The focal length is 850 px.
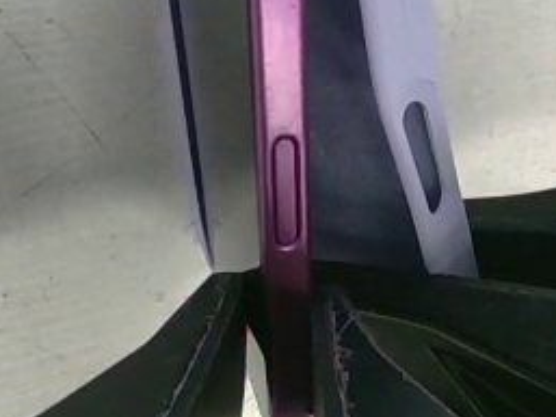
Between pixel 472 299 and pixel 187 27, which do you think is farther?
pixel 187 27

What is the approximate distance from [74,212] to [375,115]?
77 millimetres

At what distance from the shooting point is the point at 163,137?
189 mm

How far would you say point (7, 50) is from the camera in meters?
0.165

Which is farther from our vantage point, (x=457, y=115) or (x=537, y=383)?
(x=457, y=115)

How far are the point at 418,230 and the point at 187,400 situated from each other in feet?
0.203

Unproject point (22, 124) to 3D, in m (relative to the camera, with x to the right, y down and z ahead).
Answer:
(-0.051, -0.017, 0.172)

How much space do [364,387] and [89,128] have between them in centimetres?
10.5

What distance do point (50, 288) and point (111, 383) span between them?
0.100 meters

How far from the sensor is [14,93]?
0.169 metres

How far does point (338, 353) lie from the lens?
4.19 inches

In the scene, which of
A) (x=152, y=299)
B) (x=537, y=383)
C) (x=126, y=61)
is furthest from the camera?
(x=152, y=299)

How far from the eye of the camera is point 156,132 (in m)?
0.188

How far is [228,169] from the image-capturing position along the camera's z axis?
20.0cm

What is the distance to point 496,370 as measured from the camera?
117 mm

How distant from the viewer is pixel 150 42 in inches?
7.02

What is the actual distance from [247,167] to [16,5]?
65 mm

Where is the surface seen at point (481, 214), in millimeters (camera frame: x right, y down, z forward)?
(37, 1, 154)

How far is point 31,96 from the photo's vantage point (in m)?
0.171

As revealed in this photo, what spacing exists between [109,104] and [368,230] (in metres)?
0.064

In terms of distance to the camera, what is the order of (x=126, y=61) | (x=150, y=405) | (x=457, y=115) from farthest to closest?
(x=457, y=115) > (x=126, y=61) > (x=150, y=405)

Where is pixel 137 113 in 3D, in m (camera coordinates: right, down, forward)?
(-0.030, -0.020, 0.184)
